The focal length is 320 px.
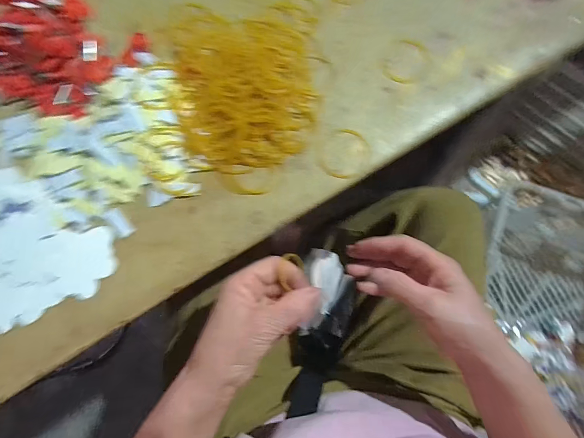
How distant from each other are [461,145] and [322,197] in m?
0.977

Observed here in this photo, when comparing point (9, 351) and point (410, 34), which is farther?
point (410, 34)

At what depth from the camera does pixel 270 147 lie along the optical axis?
0.975 feet

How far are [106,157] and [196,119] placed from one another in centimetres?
8.8

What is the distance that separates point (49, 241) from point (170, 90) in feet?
0.571

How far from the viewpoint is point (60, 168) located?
28.7 centimetres

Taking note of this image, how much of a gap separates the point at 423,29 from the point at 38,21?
0.366 metres

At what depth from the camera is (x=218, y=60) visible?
0.307 m

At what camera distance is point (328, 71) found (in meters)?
0.315

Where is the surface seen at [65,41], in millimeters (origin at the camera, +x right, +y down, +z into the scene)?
(-213, -167, 298)

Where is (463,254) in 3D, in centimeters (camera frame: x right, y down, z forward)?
(24.3, 5.1, 45.2)

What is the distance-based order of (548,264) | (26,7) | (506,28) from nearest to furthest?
(26,7)
(506,28)
(548,264)

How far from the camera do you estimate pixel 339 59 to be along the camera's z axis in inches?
12.51

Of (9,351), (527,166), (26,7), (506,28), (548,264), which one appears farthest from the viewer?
(527,166)

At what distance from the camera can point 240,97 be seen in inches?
11.48

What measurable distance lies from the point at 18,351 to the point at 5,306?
39 mm

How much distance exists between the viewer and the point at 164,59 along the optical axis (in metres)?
0.309

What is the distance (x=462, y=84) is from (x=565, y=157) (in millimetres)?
879

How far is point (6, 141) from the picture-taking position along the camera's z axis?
11.56 inches

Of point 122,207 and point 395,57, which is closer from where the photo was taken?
point 122,207

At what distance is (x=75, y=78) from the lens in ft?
0.981

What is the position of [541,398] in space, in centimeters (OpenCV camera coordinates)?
(20.8, 15.0, 26.5)

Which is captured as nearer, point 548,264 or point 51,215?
point 51,215
